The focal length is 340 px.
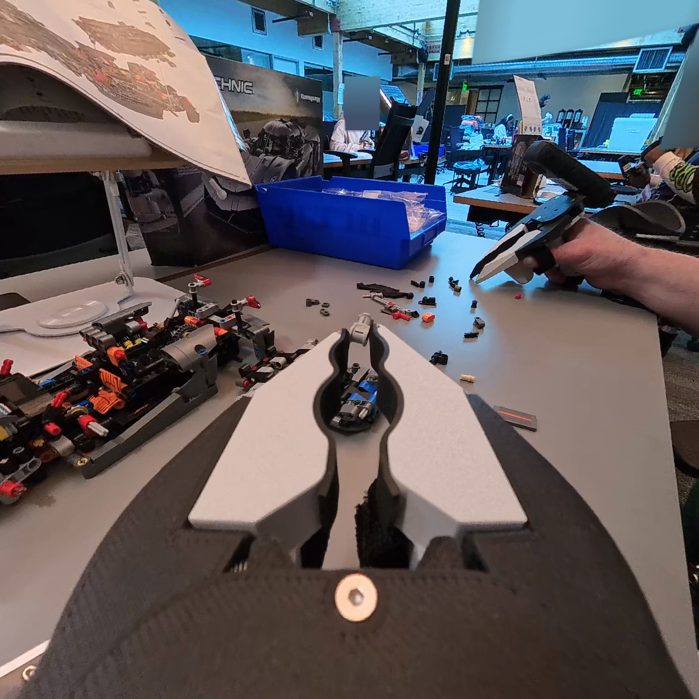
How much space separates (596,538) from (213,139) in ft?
1.54

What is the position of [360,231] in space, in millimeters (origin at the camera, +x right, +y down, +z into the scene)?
(18, -185, 542)

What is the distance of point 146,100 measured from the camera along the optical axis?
349 mm

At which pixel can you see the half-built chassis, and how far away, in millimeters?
[111,380], 246 millimeters

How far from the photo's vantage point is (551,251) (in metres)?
0.45

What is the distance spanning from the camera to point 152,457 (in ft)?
0.74

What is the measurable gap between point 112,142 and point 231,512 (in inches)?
14.86

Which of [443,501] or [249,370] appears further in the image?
[249,370]

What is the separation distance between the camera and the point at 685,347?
5.826 ft

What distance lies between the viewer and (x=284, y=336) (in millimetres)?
363

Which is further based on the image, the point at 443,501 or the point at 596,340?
the point at 596,340

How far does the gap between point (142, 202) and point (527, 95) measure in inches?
87.30

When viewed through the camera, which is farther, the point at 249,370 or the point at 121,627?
the point at 249,370

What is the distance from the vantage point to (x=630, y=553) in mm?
173

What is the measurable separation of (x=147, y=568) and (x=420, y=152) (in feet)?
14.18

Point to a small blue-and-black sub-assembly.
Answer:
[356, 402]

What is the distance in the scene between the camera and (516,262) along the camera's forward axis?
0.48 meters

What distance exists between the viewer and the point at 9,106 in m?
0.27

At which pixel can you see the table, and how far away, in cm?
(564,398), 28.2 cm

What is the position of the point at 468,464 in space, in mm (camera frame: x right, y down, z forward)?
(26, 26, 72)
